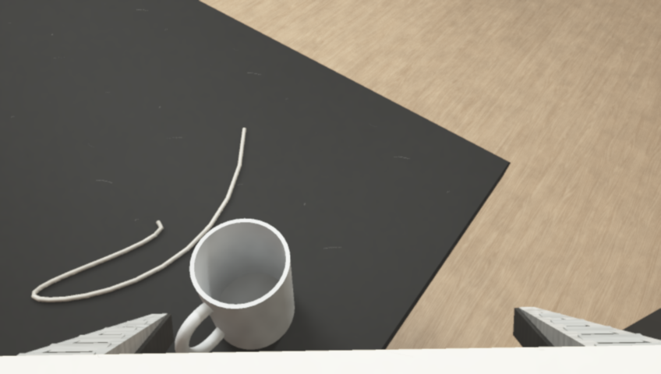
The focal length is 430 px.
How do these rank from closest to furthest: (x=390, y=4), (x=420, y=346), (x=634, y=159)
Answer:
(x=420, y=346), (x=634, y=159), (x=390, y=4)

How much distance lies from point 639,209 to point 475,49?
822mm

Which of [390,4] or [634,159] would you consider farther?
[390,4]

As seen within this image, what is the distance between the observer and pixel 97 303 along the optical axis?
40.7cm

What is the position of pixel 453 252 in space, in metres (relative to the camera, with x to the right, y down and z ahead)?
(0.331, 0.178, 1.173)

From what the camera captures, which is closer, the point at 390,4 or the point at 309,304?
the point at 309,304

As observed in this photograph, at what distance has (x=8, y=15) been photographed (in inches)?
26.41

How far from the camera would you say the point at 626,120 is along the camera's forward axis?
150.1 centimetres

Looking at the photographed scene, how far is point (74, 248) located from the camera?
439 millimetres

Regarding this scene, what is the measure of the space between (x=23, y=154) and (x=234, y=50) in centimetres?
30.1

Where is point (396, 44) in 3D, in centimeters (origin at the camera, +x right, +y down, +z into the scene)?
(26.0, -56.6, 171.8)

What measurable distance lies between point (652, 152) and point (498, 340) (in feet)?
2.922

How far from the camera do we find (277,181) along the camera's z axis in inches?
19.62

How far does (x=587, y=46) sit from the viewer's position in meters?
1.749

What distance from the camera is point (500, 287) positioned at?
1.118 m

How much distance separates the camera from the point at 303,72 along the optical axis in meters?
0.614

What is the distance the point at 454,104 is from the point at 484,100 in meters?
0.117
